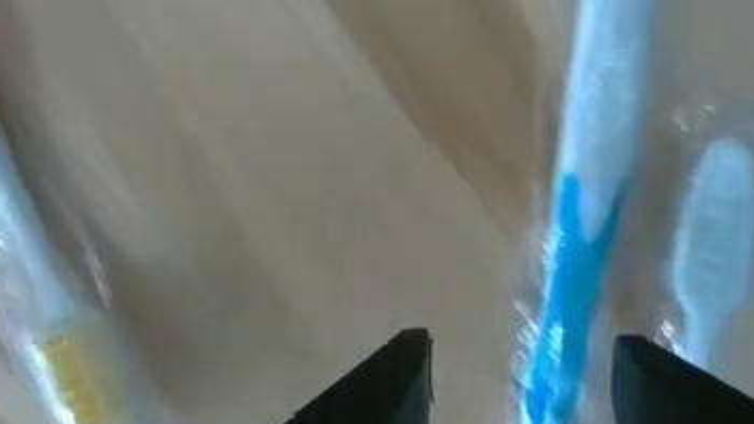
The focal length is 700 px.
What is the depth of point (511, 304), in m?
0.141
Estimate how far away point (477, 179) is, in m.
0.135
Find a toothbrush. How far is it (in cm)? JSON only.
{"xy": [612, 44], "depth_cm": 12.8}
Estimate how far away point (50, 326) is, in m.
0.133
